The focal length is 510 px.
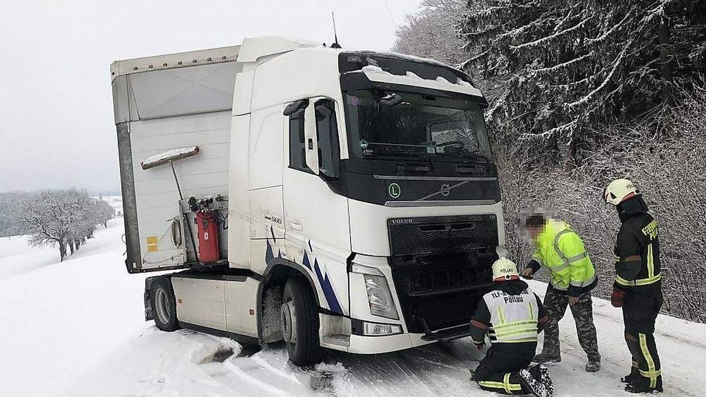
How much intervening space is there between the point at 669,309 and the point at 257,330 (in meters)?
7.29

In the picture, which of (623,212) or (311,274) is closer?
(623,212)

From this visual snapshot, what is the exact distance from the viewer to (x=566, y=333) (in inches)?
245

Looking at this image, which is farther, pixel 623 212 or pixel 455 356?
pixel 455 356

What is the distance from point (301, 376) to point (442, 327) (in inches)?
62.0

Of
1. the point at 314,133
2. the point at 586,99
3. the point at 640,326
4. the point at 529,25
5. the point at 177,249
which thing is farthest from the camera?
the point at 529,25

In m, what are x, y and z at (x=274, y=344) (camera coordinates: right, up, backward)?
(-1.03, -1.92, -6.71)

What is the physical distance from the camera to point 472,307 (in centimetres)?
510

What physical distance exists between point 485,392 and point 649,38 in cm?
1186

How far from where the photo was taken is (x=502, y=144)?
15.9 m

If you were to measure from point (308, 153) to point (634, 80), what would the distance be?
11090 mm

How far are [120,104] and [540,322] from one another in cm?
632

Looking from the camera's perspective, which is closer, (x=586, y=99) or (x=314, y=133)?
(x=314, y=133)

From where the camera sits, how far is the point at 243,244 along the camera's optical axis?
21.0 feet

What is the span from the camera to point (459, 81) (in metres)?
5.73

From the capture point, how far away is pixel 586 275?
4.76m

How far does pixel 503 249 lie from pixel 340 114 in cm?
229

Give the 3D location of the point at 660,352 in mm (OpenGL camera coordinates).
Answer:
(3215, -1603, -5320)

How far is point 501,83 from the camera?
18094 millimetres

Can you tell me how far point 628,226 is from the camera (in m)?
4.24

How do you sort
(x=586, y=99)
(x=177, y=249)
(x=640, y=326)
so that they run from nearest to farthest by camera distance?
(x=640, y=326), (x=177, y=249), (x=586, y=99)

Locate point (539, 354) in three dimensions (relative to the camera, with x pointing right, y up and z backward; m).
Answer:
(1.96, -1.64, -5.36)

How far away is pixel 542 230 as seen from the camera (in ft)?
16.0
